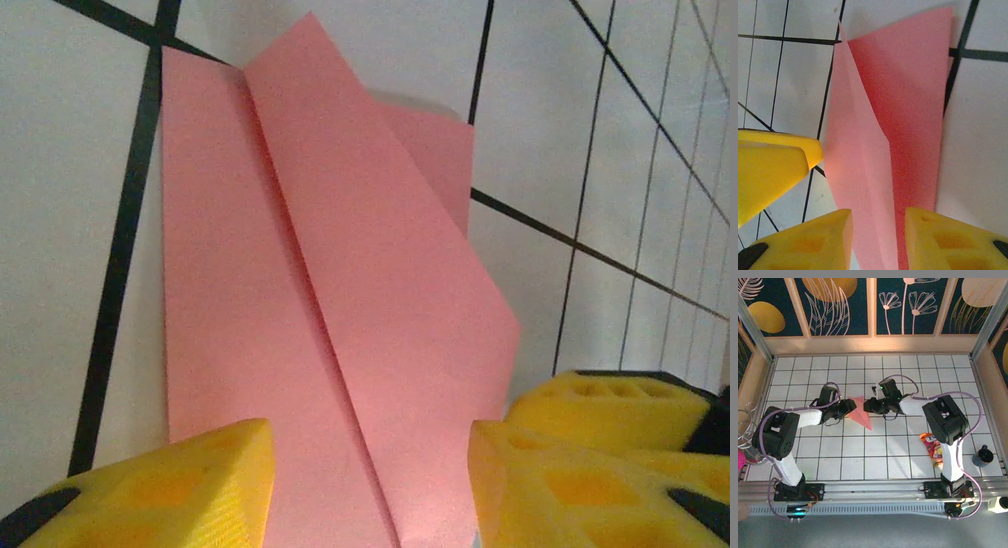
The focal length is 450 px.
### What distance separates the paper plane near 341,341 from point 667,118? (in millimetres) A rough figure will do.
The distance is about 307mm.

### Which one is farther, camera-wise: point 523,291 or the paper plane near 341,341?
Point 523,291 is deeper.

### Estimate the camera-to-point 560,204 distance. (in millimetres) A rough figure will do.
Roughly 207mm.

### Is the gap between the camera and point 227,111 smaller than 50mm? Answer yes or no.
No

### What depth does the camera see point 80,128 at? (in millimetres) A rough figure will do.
Close to 78mm.

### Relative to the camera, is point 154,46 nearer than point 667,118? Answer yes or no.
Yes

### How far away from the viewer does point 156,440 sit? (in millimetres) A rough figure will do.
The camera is 92mm from point 156,440.

